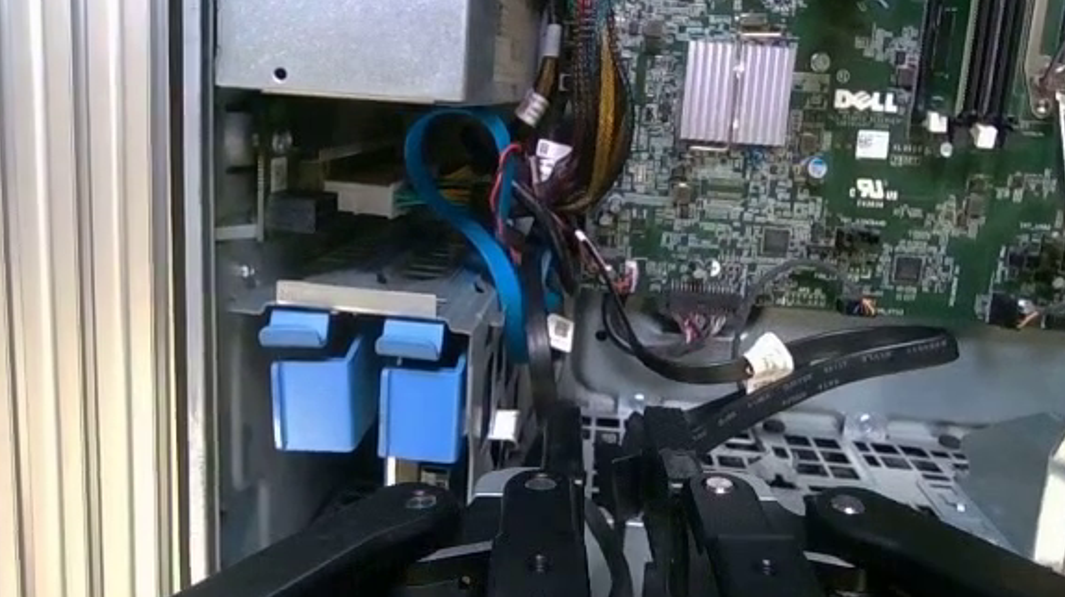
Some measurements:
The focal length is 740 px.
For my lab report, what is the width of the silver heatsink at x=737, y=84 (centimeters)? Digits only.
4.3
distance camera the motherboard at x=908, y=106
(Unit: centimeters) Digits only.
30.5
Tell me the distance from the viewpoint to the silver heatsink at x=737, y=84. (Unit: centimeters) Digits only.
30.2
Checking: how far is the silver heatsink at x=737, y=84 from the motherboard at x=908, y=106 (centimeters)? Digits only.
7.3
